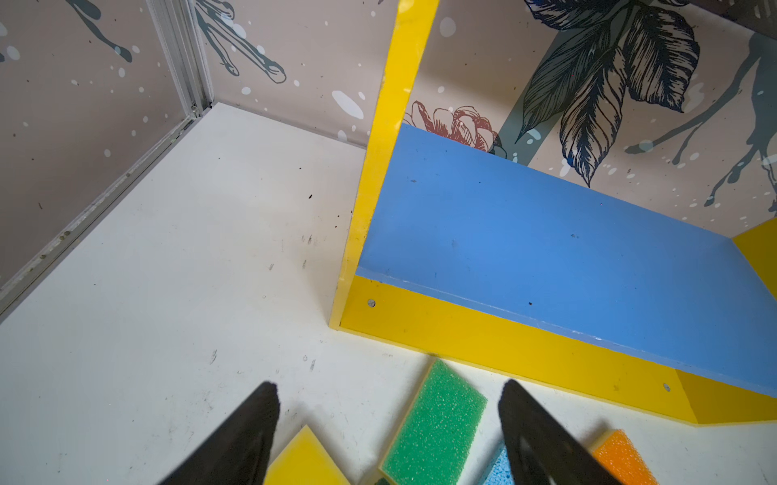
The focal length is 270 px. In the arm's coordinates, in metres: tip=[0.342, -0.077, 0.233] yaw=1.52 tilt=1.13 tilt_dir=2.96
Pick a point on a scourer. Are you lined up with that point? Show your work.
Scourer: pixel (616, 453)
Where the gripper would land if lowered vertically: (326, 437)
Gap right in the image ≈ 0.319 m
Gap up in the image ≈ -0.016 m
Image right, in the arm's axes = (cos(yaw), sin(yaw)) = (cos(1.52), sin(1.52)) = (0.051, 0.999)
Image up, in the arm's axes = (-sin(yaw), cos(yaw)) = (-0.999, 0.051)
Move = gap right × image right + gap up × image up = 0.319 × (0.051, 0.999) + (-0.016) × (-0.999, 0.051) = (0.032, 0.318) m
New position = tip + move = (0.342, -0.077) + (0.032, 0.318) = (0.374, 0.241) m
Length of the move = √(0.032² + 0.318²) = 0.320 m
Lined up (within 0.02 m)? 0.320 ≥ 0.02, so no
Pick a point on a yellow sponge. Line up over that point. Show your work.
Yellow sponge: pixel (303, 465)
Where the gripper would land if lowered vertically: (326, 437)
Gap right in the image ≈ -0.019 m
Gap up in the image ≈ -0.020 m
Image right, in the arm's axes = (cos(yaw), sin(yaw)) = (cos(1.52), sin(1.52)) = (0.051, 0.999)
Image up, in the arm's axes = (-sin(yaw), cos(yaw)) = (-0.999, 0.051)
Move = gap right × image right + gap up × image up = -0.019 × (0.051, 0.999) + (-0.020) × (-0.999, 0.051) = (0.019, -0.020) m
New position = tip + move = (0.342, -0.077) + (0.019, -0.020) = (0.361, -0.097) m
Length of the move = √(0.019² + (-0.020)²) = 0.028 m
Already lined up (within 0.02 m)? 0.028 ≥ 0.02, so no
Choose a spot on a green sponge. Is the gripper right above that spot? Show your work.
Green sponge: pixel (427, 453)
Where the gripper would land if lowered vertically: (326, 437)
Gap right in the image ≈ 0.095 m
Gap up in the image ≈ -0.013 m
Image right, in the arm's axes = (cos(yaw), sin(yaw)) = (cos(1.52), sin(1.52)) = (0.051, 0.999)
Image up, in the arm's axes = (-sin(yaw), cos(yaw)) = (-0.999, 0.051)
Move = gap right × image right + gap up × image up = 0.095 × (0.051, 0.999) + (-0.013) × (-0.999, 0.051) = (0.018, 0.094) m
New position = tip + move = (0.342, -0.077) + (0.018, 0.094) = (0.360, 0.017) m
Length of the move = √(0.018² + 0.094²) = 0.096 m
Lined up (within 0.02 m)? 0.096 ≥ 0.02, so no
